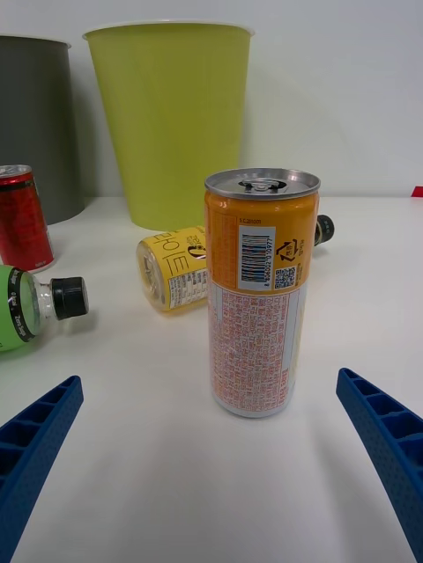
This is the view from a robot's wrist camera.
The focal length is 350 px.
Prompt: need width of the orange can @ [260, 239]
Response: The true width of the orange can @ [260, 239] is 4.8 cm.

